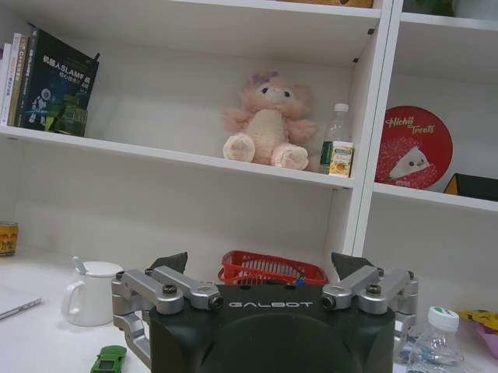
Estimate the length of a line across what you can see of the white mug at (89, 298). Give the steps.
Physical size ≈ 11.5 cm
Edges: (84, 325), (97, 261)
Size in pixels = √((97 − 84)² + (325 − 261)²) = 65 px
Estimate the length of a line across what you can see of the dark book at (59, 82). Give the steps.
Physical size ≈ 18.5 cm
Edges: (24, 76), (91, 88)
Size in pixels = √((91 − 24)² + (88 − 76)²) = 68 px
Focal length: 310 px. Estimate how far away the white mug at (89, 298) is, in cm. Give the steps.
Depth = focal length × physical size ÷ size in pixels = 310 × 11.5 ÷ 65 = 54.8 cm
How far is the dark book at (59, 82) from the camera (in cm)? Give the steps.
Depth = focal length × physical size ÷ size in pixels = 310 × 18.5 ÷ 68 = 84.3 cm
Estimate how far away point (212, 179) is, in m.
0.88
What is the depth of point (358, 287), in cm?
13.4
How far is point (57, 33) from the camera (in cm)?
93.3
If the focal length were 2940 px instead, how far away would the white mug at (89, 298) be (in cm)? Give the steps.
Depth = focal length × physical size ÷ size in pixels = 2940 × 11.5 ÷ 65 = 520.2 cm
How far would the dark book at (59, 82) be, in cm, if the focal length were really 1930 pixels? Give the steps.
Depth = focal length × physical size ÷ size in pixels = 1930 × 18.5 ÷ 68 = 525.1 cm
